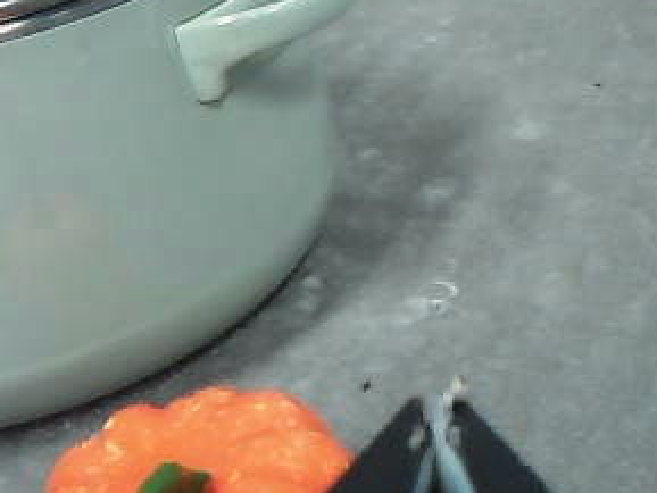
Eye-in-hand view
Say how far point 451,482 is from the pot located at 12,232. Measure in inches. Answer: Roughly 8.5 in
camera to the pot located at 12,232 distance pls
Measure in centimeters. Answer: Roughly 29.6 cm
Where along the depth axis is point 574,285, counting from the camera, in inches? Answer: Roughly 14.3 in
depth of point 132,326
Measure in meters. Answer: Roughly 0.323 m
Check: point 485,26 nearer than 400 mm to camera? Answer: No
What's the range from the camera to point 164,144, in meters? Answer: Roughly 0.311 m
